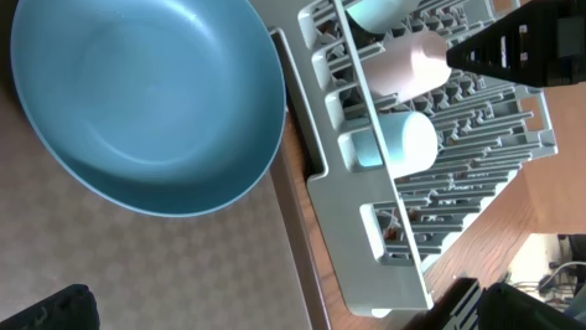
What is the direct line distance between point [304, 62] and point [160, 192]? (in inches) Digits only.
7.0
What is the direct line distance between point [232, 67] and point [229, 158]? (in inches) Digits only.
3.3
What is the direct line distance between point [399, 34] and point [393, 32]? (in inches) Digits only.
0.3
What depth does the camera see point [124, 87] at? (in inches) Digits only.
12.0
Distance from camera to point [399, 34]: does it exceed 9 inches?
Yes
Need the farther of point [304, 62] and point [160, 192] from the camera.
point [304, 62]
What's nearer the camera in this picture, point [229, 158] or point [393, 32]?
point [229, 158]
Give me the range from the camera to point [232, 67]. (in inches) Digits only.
14.1
